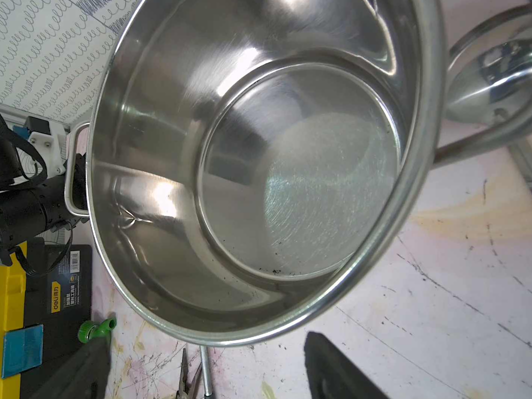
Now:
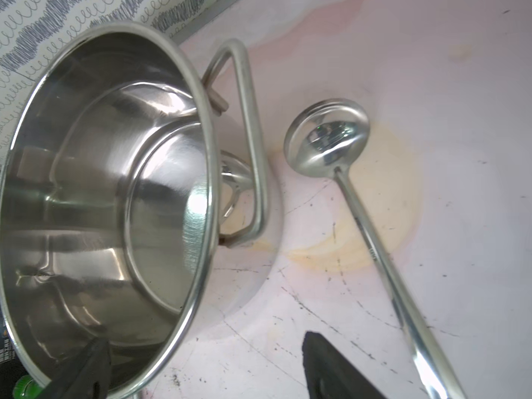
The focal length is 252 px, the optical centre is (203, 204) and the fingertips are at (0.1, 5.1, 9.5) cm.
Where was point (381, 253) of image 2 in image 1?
out of view
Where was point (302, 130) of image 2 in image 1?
[470, 53]
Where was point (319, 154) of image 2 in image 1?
[485, 86]
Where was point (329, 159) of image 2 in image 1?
[497, 94]
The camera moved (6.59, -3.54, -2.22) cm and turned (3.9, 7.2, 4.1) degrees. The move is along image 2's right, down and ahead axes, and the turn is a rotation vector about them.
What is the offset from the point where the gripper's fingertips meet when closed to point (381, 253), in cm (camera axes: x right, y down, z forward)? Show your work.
In image 1: out of view, so can't triangulate
Depth ≈ 22.3 cm
Right of the camera ≈ 15.8 cm
Down from the camera ≈ 4.0 cm
From the fingertips = (right, down, depth) - fingertips = (15.8, 4.0, 22.3) - (0.1, 5.1, 9.5) = (15.7, -1.1, 12.8) cm
Is that point where the fingertips would close? no
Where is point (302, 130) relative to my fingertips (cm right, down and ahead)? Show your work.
In image 1: (470, 53)
Lens distortion: small
Corrected for the turn = (470, 53) rotated by (-3.9, -7.2, -4.1) degrees = (394, 75)
Shift in x = 394 - 302 = 92 px
Pixels from centre = 394 - 203 = 191 px
Depth = (focal length × move right - pixels from centre × move ahead) / shift = (252 × 6.59 - 191 × (-2.22)) / 92 = (1660.68 - (-424.02)) / 92 = 2084.7 / 92 = 22.7 cm
Right of the camera ≈ 8.9 cm
Down from the camera ≈ -6.2 cm
From the fingertips = (right, down, depth) - fingertips = (8.9, -6.2, 22.7) - (0.1, 5.1, 9.5) = (8.8, -11.3, 13.2) cm
Is that point where the fingertips would close? no
